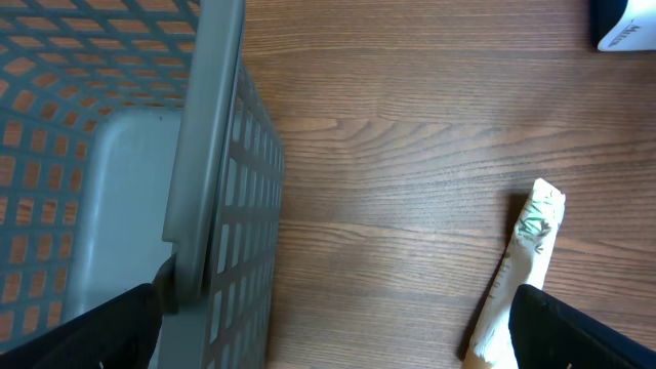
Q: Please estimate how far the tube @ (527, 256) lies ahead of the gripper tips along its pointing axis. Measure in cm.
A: 19.2 centimetres
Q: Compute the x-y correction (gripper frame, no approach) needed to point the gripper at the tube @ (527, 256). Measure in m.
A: 0.196 metres to the right, then 0.134 metres down
